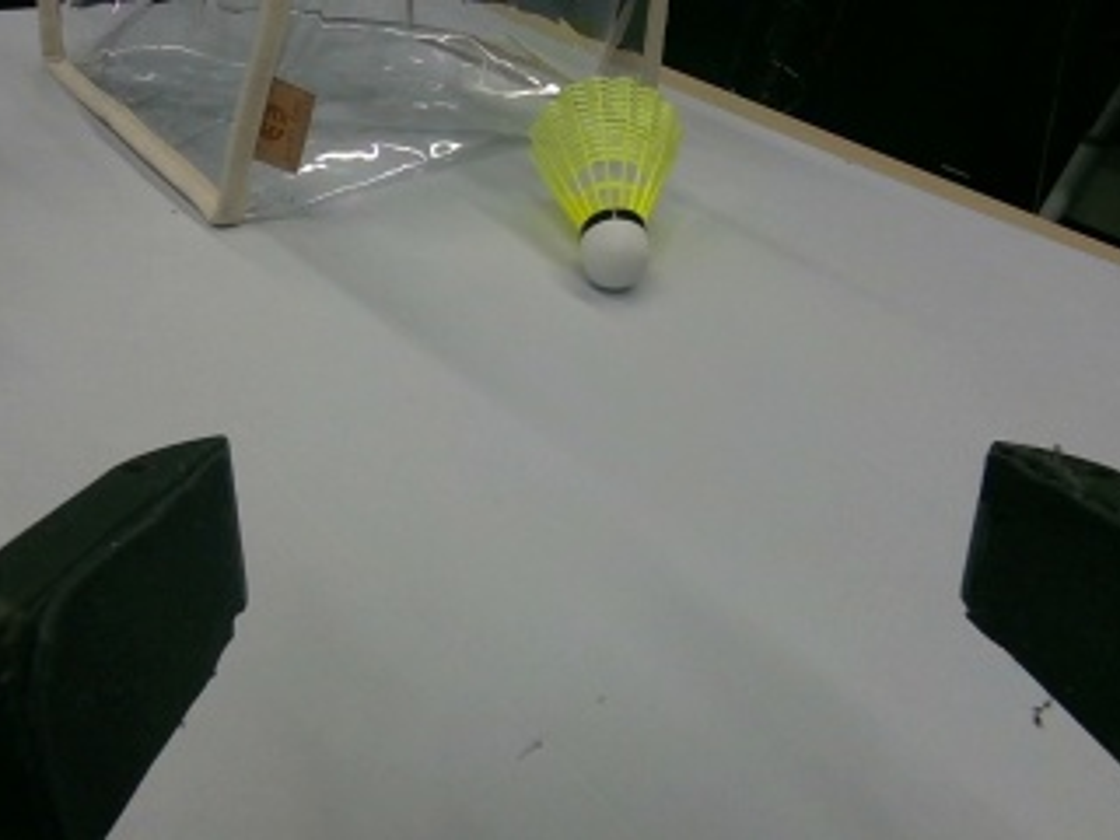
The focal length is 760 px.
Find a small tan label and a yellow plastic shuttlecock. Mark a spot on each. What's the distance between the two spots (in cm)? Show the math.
Small tan label: at (288, 103), depth ≈ 28.4 cm
Yellow plastic shuttlecock: at (607, 131), depth ≈ 29.8 cm
Gap across the image ≈ 12.1 cm
Depth gap = 29.8 - 28.4 = 1.4 cm
Total distance = √(gap across the image² + depth gap²) = √(12.1² + 1.4²) = 12.2 cm
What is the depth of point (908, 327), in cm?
30.2
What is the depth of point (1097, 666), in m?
0.076
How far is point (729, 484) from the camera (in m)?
0.223
